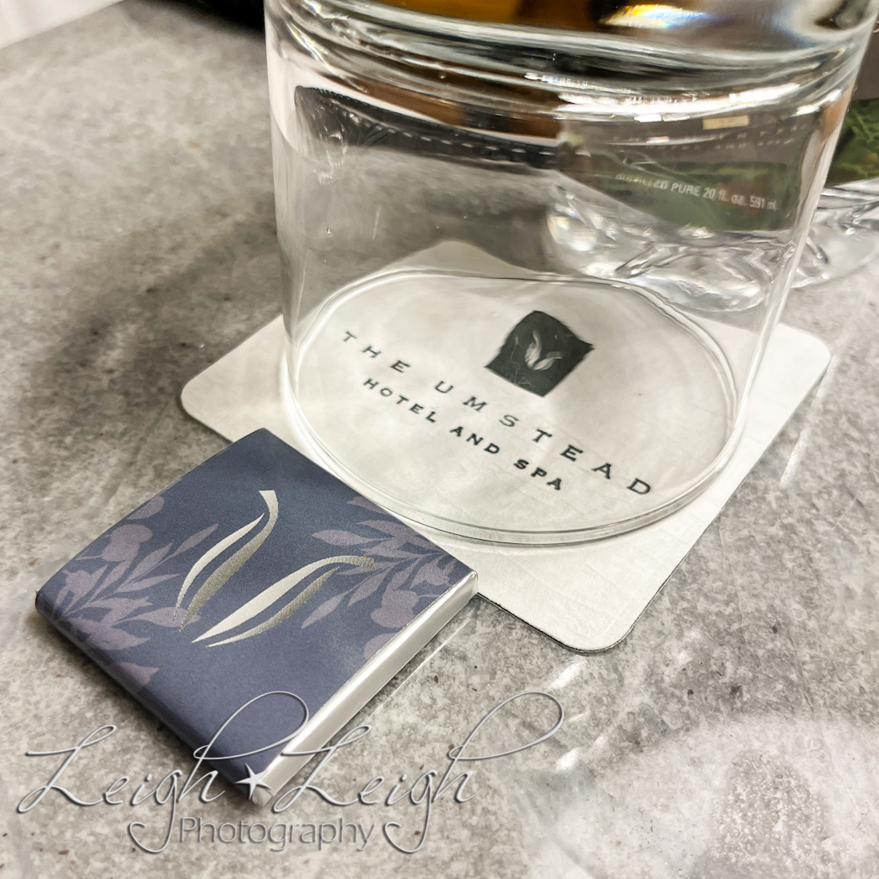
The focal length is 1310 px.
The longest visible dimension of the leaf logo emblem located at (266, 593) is 2.9 cm.
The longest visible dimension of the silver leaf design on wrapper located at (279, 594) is 2.8 cm.
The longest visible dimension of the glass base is 8.0 cm.
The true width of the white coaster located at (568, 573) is 8.6 cm.
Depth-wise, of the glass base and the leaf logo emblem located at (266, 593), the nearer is the leaf logo emblem.
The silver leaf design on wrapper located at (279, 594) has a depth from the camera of 19.2 cm.
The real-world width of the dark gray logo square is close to 1.7 cm.
